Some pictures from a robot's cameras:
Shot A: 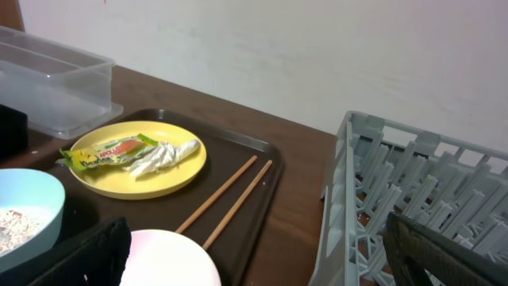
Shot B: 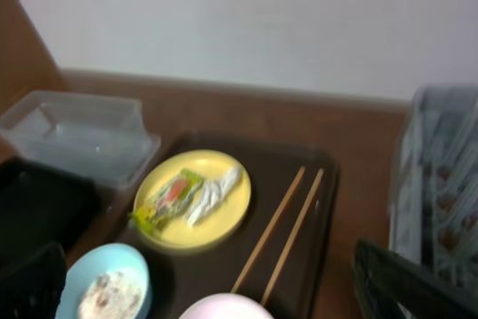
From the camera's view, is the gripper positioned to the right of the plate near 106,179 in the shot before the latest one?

Yes.

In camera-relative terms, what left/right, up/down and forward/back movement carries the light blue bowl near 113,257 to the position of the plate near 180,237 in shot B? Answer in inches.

3.7 inches to the right, 0.9 inches up and 0.7 inches forward.

